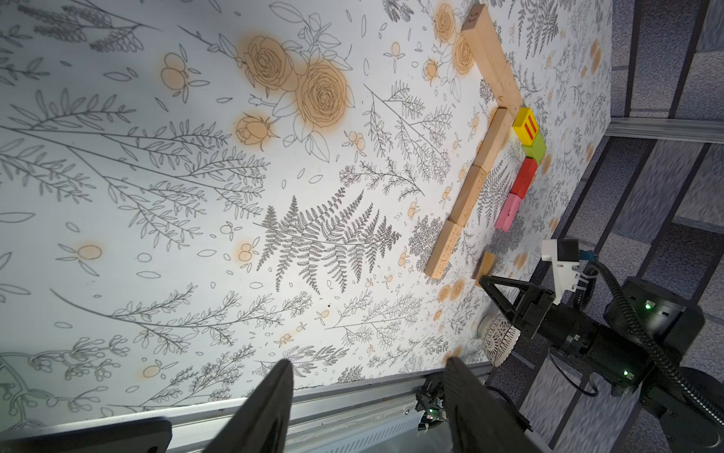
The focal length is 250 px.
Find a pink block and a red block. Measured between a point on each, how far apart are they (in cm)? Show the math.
Pink block: pixel (503, 222), depth ≈ 43.6 cm
Red block: pixel (526, 173), depth ≈ 42.7 cm
Gap across the image ≈ 8.3 cm
Depth gap = 43.6 − 42.7 = 0.9 cm
Straight-line distance = √(gap across the image² + depth gap²) = √(8.3² + 0.9²) = 8.3 cm
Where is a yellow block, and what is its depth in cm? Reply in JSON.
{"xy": [524, 125], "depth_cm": 36.2}
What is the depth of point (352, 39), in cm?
18.6
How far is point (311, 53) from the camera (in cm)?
17.2
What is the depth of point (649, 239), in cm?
63.1
